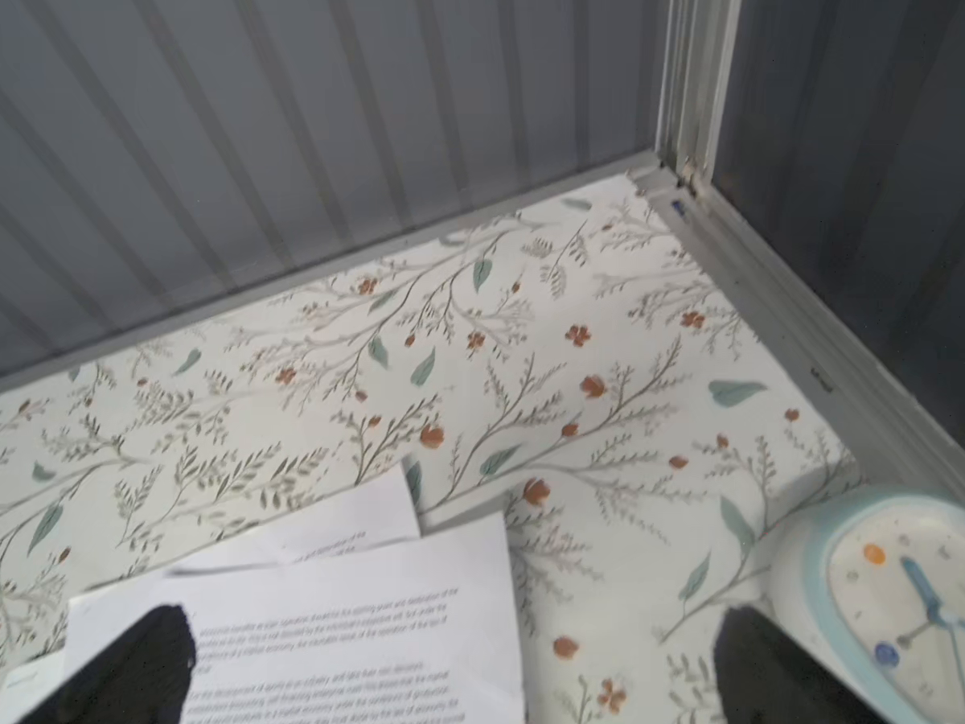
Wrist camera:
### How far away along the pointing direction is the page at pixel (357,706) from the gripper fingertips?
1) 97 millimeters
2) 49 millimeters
1)

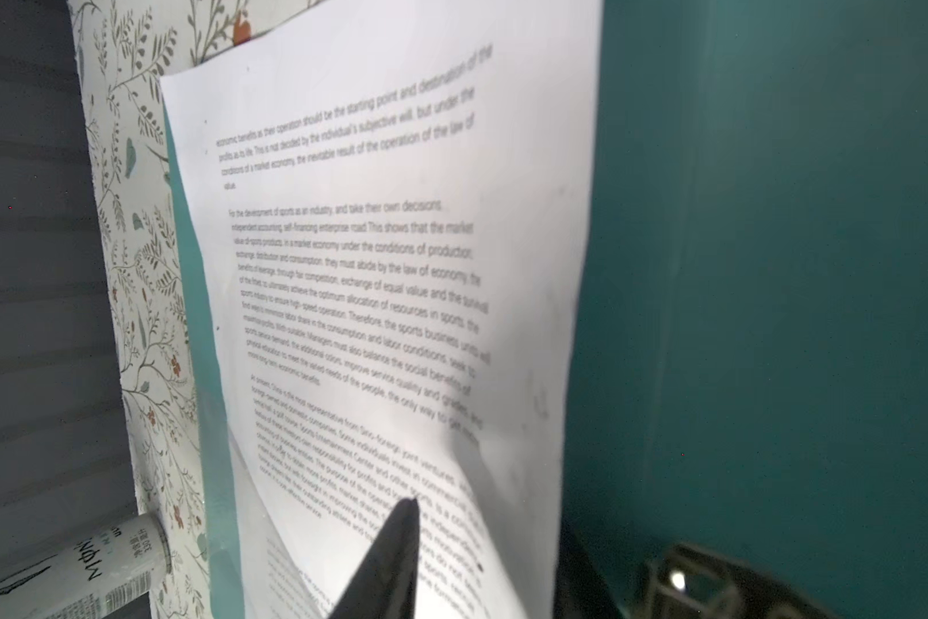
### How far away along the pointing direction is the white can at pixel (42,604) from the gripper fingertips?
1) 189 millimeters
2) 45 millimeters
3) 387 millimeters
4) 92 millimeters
4)

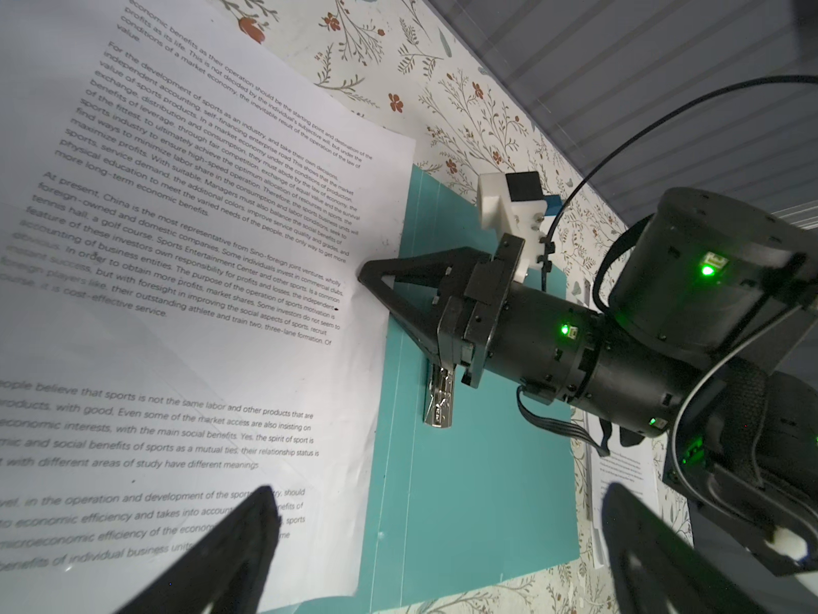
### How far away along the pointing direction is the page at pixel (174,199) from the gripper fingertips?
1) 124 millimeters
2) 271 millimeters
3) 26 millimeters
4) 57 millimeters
1)

